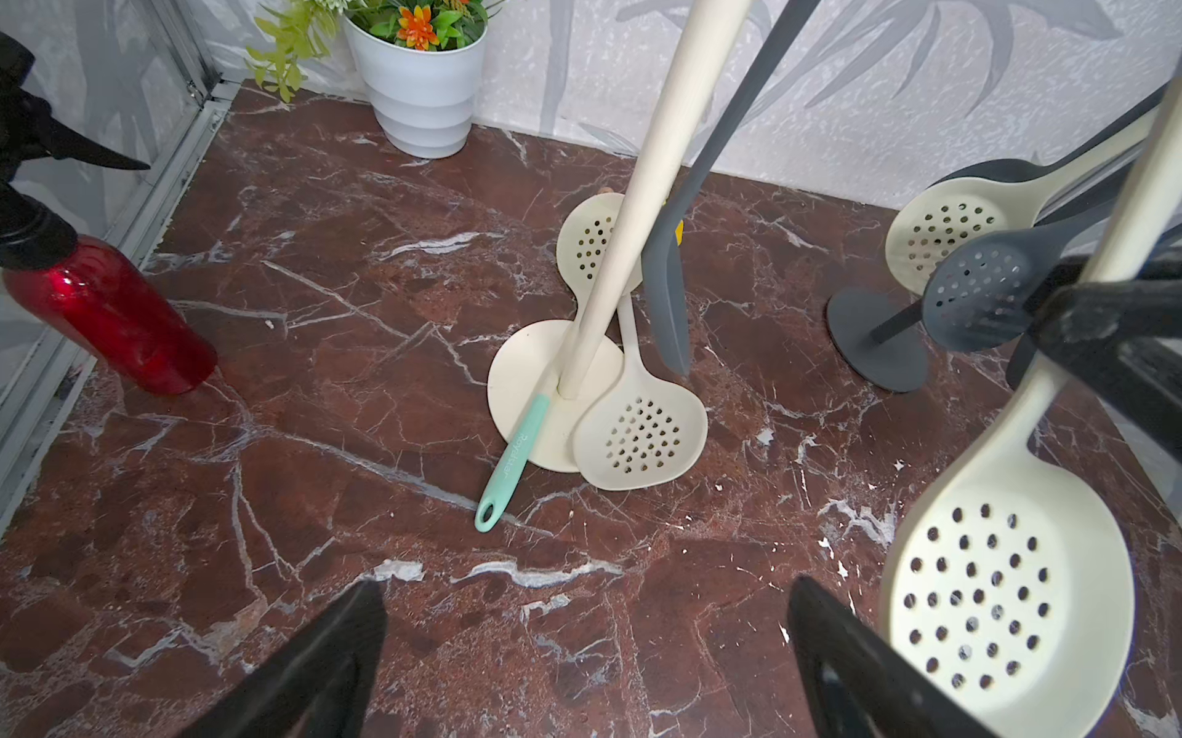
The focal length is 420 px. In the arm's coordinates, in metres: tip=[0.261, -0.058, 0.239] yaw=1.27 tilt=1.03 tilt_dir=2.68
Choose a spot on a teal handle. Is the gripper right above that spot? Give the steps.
Teal handle: at (506, 475)
Spot straight below the gripper: (503, 621)
Gap right in the picture: about -0.009 m
Gap up in the picture: about 0.090 m
Picture right, in the arm's axes = (cos(yaw), sin(yaw)) = (cos(1.27), sin(1.27)) = (0.296, 0.955)
Picture up, in the arm's axes = (-sin(yaw), cos(yaw)) = (-0.955, 0.296)
Move = gap right * picture right + gap up * picture up = -0.009 * (0.296, 0.955) + 0.090 * (-0.955, 0.296) = (-0.089, 0.018) m
New position = tip + move = (0.261, -0.058) + (-0.089, 0.018) = (0.172, -0.040) m
Distance to move = sqrt((-0.089)^2 + 0.018^2) = 0.091 m
Lined up (within 0.02 m)? 0.091 >= 0.02, so no
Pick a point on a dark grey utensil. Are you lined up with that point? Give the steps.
Dark grey utensil: at (659, 257)
Spot straight below the gripper: (503, 621)
Gap right in the picture: about 0.051 m
Gap up in the picture: about 0.157 m
Picture right, in the arm's axes = (cos(yaw), sin(yaw)) = (cos(1.27), sin(1.27)) = (0.296, 0.955)
Picture up, in the arm's axes = (-sin(yaw), cos(yaw)) = (-0.955, 0.296)
Move = gap right * picture right + gap up * picture up = 0.051 * (0.296, 0.955) + 0.157 * (-0.955, 0.296) = (-0.135, 0.095) m
New position = tip + move = (0.261, -0.058) + (-0.135, 0.095) = (0.126, 0.037) m
Distance to move = sqrt((-0.135)^2 + 0.095^2) = 0.165 m
Lined up (within 0.02 m)? 0.165 >= 0.02, so no
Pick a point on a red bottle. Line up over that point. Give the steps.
Red bottle: at (108, 298)
Spot straight below the gripper: (503, 621)
Gap right in the picture: about -0.241 m
Gap up in the picture: about 0.144 m
Picture right, in the arm's axes = (cos(yaw), sin(yaw)) = (cos(1.27), sin(1.27)) = (0.296, 0.955)
Picture up, in the arm's axes = (-sin(yaw), cos(yaw)) = (-0.955, 0.296)
Move = gap right * picture right + gap up * picture up = -0.241 * (0.296, 0.955) + 0.144 * (-0.955, 0.296) = (-0.209, -0.188) m
New position = tip + move = (0.261, -0.058) + (-0.209, -0.188) = (0.052, -0.246) m
Distance to move = sqrt((-0.209)^2 + (-0.188)^2) = 0.281 m
Lined up before moving (within 0.02 m)? 0.281 >= 0.02, so no
